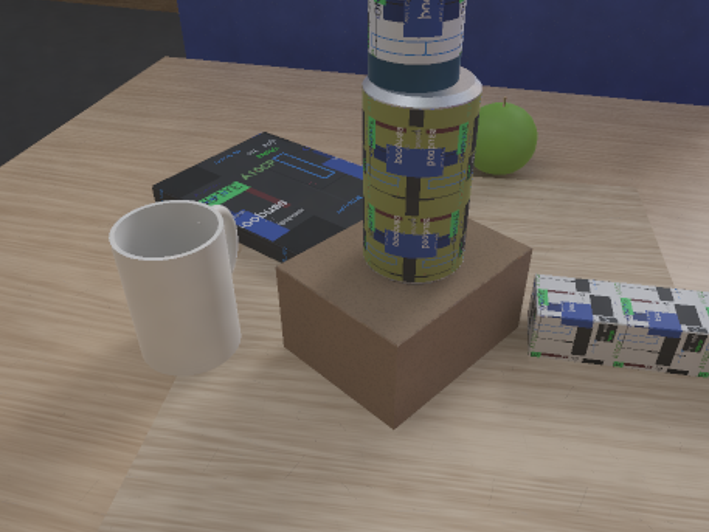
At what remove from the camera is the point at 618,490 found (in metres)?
0.368

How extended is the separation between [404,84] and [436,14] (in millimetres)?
38

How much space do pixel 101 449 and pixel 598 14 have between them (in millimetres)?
801

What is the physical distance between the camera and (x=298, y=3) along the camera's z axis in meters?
0.961

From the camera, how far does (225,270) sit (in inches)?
16.86

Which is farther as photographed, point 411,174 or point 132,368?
point 132,368

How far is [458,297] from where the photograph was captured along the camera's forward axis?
39.7cm

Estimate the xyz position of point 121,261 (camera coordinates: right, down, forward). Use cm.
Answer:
(-14.1, -0.3, 39.9)

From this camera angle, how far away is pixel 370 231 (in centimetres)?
39.9

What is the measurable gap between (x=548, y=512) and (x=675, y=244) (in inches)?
12.44

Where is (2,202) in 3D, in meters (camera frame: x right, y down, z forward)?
(-0.339, -0.061, 0.638)

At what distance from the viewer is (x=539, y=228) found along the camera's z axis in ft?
1.936

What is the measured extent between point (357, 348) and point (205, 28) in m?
0.789

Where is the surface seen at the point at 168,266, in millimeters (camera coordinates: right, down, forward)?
(-111, 0, 392)

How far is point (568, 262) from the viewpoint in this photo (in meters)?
0.547

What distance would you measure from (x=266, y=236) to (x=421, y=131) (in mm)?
241

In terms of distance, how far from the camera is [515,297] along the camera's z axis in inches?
17.86

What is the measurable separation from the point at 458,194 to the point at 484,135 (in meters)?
0.280

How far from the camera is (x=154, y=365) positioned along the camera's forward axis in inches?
17.63
